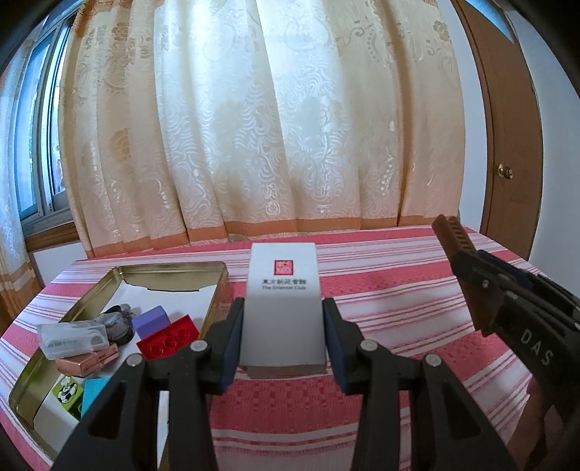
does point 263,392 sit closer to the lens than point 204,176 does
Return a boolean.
true
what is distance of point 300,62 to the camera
32.9 cm
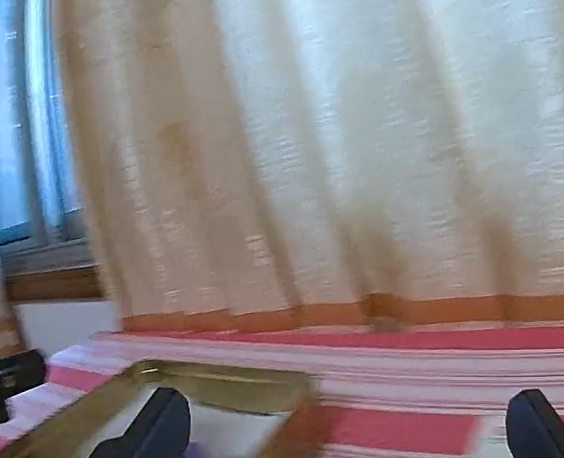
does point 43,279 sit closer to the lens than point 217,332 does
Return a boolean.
false
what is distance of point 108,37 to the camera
58.6 cm
